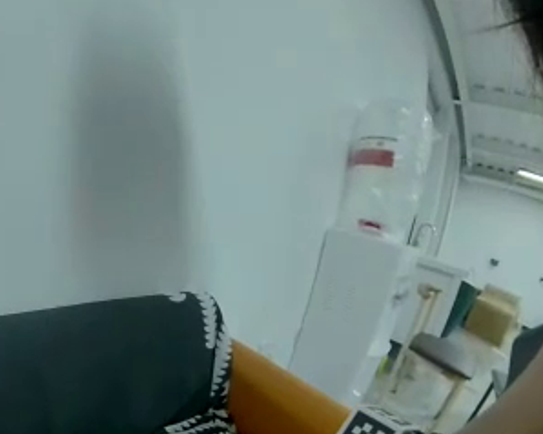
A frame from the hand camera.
Prompt: Looking at this photo, is the spot at (394, 303) farther from the camera than the spot at (68, 150)? Write 1 for yes and 0 for no.
Response: 1

Prompt: How far is the spot at (392, 374) beyond the spot at (348, 163) as seen from the camera?
Response: 22.8 cm.

Prompt: Of the spot at (61, 403) and the spot at (150, 310), which has the smaller depth?
Response: The spot at (61, 403).

Prompt: distance from camera to the spot at (281, 146)?
Response: 79.5 cm.

